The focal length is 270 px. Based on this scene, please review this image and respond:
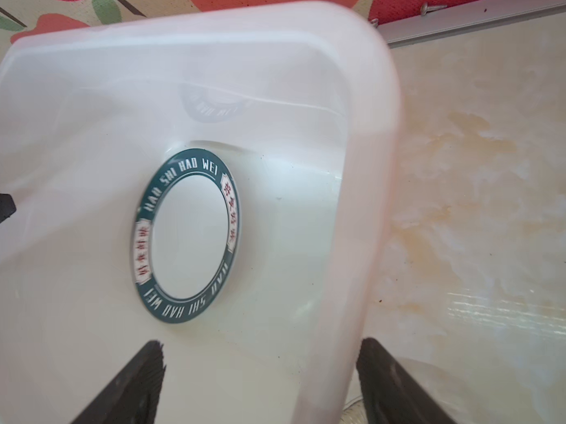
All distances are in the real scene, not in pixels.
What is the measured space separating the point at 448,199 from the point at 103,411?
24.8cm

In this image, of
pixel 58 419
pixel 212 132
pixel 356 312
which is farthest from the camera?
pixel 212 132

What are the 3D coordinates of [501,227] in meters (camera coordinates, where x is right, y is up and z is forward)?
(0.160, -0.010, 0.217)

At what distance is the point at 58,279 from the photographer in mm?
282

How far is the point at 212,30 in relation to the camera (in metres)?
0.126

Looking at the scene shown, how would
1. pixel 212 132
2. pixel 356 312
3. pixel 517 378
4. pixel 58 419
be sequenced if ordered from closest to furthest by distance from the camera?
pixel 356 312 < pixel 58 419 < pixel 517 378 < pixel 212 132

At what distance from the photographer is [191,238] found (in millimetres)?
307

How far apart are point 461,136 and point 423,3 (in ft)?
0.437

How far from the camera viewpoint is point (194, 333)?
30.0 centimetres

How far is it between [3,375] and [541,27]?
476 mm

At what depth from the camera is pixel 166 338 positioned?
0.975ft

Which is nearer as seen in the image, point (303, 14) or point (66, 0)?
point (303, 14)

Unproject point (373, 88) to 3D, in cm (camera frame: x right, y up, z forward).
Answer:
(2.8, 3.7, 8.7)

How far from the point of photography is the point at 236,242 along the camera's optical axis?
0.931ft

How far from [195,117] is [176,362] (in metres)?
0.233

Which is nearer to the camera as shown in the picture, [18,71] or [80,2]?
[18,71]

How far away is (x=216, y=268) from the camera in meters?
0.287

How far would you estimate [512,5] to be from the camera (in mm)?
240

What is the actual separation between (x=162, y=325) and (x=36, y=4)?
387mm

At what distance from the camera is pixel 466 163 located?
0.230m

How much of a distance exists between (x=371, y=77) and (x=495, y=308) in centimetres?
20.5

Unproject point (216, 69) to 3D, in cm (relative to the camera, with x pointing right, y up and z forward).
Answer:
(-3.9, 7.9, 15.5)

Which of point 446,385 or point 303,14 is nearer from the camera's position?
point 303,14
